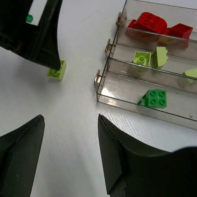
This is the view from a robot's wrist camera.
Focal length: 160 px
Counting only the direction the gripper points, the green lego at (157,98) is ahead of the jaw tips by 11 cm.
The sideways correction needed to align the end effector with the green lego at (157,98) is 15 cm right.
